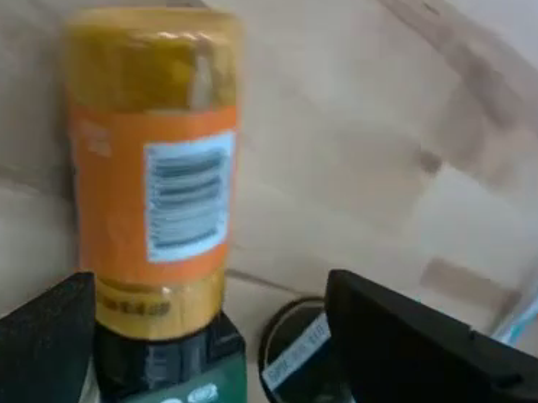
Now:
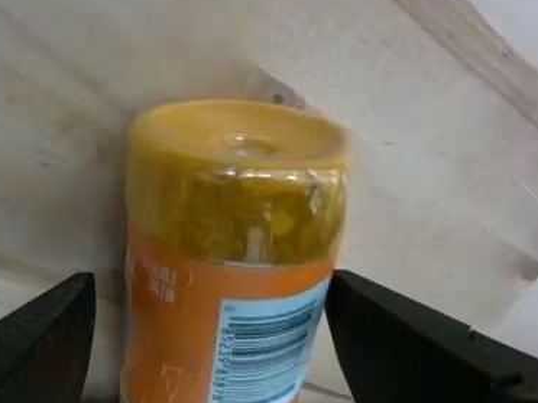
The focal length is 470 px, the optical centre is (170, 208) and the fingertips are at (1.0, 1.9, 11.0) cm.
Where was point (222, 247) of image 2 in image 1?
[141, 100]
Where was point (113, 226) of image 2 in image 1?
[59, 128]
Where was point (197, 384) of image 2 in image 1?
[136, 228]
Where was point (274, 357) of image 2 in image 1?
[197, 197]
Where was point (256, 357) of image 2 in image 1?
[182, 197]
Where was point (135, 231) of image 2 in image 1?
[74, 106]
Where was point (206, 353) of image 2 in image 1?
[139, 197]
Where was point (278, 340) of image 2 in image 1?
[197, 180]
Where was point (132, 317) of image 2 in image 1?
[79, 184]
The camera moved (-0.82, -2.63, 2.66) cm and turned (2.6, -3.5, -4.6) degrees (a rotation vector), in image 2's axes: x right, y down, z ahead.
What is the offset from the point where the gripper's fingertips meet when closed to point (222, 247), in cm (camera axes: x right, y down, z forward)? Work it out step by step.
Same point in image 1: (141, 100)
Lens distortion: small
With the camera's turn undone = (141, 100) rotated by (-2.6, 3.5, 4.6) degrees = (178, 122)
Shift in y = 122 - 247 = -125 px
Pixels from centre = 122 - 208 = -86 px
Depth = (focal length × move down - pixels from centre × move ahead) / shift = (470 × (-2.63) - (-86) × 2.66) / (-125) = (-1236.1 - (-228.76)) / (-125) = -1007.34 / (-125) = 8.1 cm
Right of the camera = (x - centre x) × depth / focal length = (222 - 170) × 8.1 / 470 = 0.9 cm
Down from the camera = (y - centre y) × depth / focal length = (247 - 208) × 8.1 / 470 = 0.7 cm
From the fingertips = (right, down, depth) - fingertips = (0.9, 0.7, 8.1) - (1.0, 1.9, 11.0) = (-0.1, -1.2, -2.9) cm
Between the fingers? no
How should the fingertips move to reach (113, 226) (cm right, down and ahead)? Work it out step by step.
Same point in image 1: (59, 128)
Lens distortion: small
With the camera's turn undone = (59, 128) rotated by (-2.6, 3.5, 4.6) degrees = (95, 143)
Shift in y = 143 - 226 = -83 px
Pixels from centre = 143 - 208 = -65 px
Depth = (focal length × move down - pixels from centre × move ahead) / shift = (470 × (-2.63) - (-65) × 2.66) / (-83) = (-1236.1 - (-172.9)) / (-83) = -1063.2 / (-83) = 12.8 cm
Right of the camera = (x - centre x) × depth / focal length = (113 - 170) × 12.8 / 470 = -1.6 cm
Down from the camera = (y - centre y) × depth / focal length = (226 - 208) × 12.8 / 470 = 0.5 cm
From the fingertips = (right, down, depth) - fingertips = (-1.6, 0.5, 12.8) - (1.0, 1.9, 11.0) = (-2.6, -1.4, 1.8) cm
Between the fingers? no
